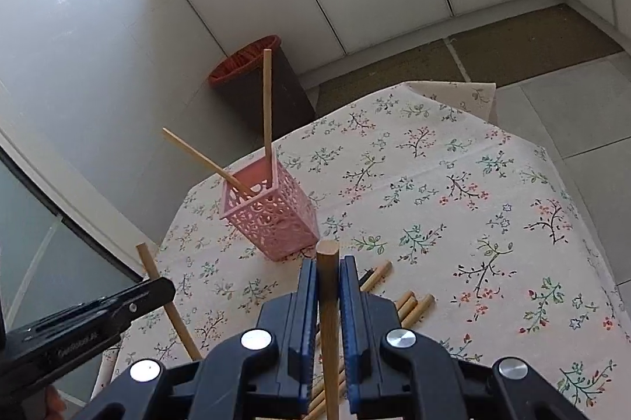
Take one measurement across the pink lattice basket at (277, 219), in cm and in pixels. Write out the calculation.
Actual size ~ 12.1 cm
Edge pixels: (236, 172), (301, 249)
Size in pixels = sqrt((301 - 236)**2 + (249 - 172)**2) = 101 px
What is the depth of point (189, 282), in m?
0.49
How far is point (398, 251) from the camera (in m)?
0.36
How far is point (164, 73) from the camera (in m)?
0.92
